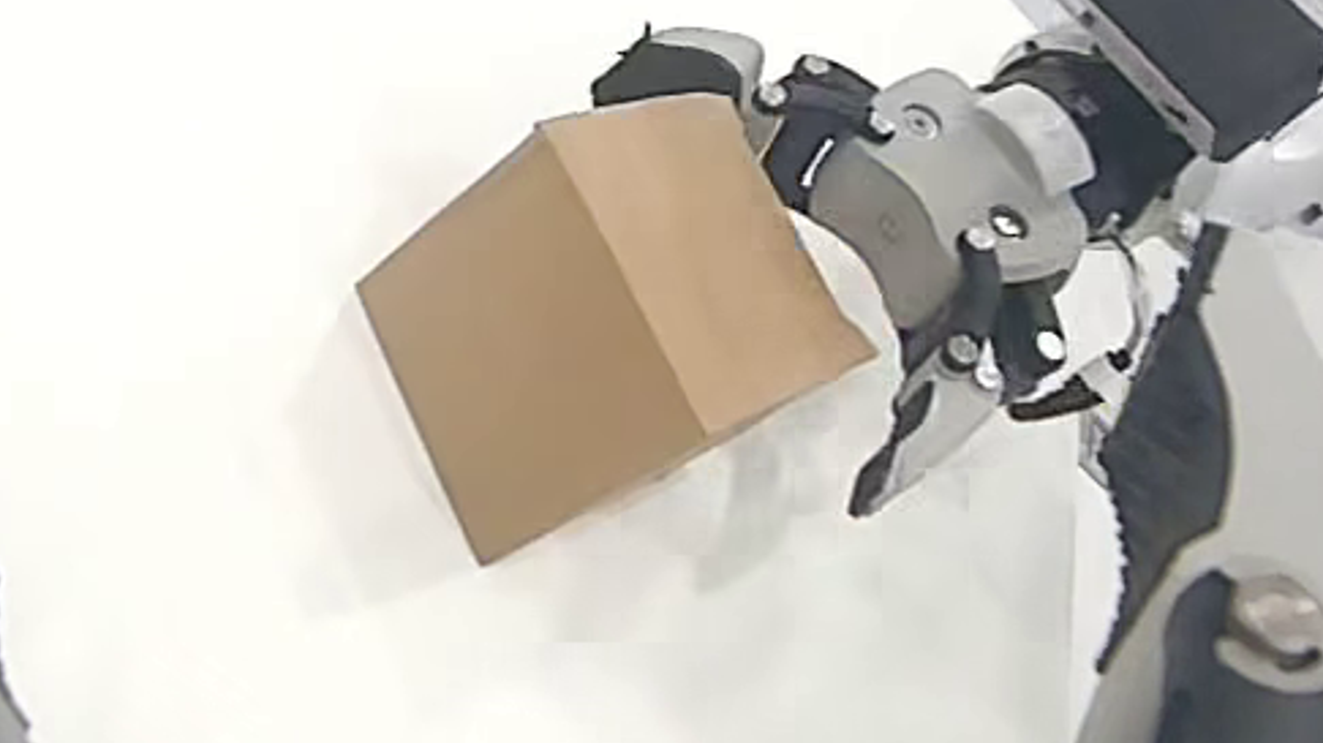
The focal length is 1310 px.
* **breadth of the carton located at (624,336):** 0.105 meters.
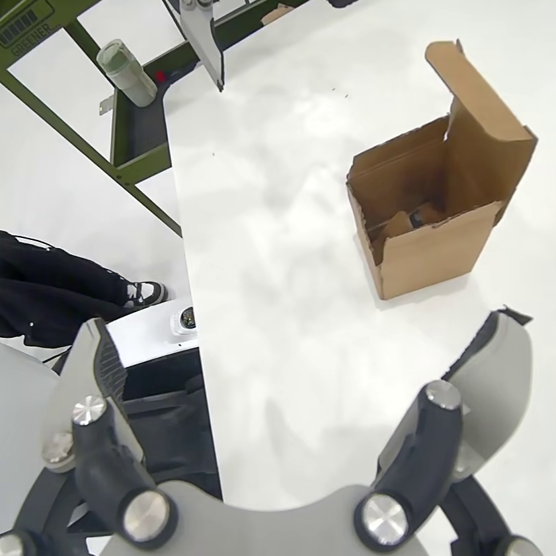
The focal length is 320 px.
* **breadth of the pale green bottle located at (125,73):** 0.082 meters.
